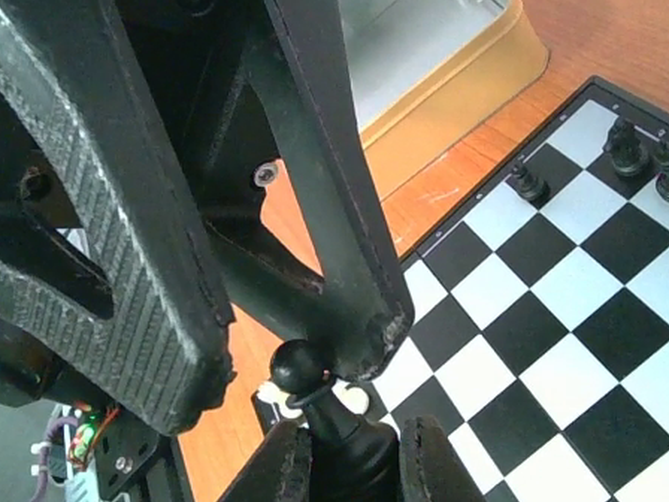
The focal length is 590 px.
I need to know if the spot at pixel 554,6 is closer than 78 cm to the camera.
yes
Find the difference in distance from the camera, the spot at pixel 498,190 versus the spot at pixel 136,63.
approx. 25.2 cm
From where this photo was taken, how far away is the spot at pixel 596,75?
approx. 32.3 cm
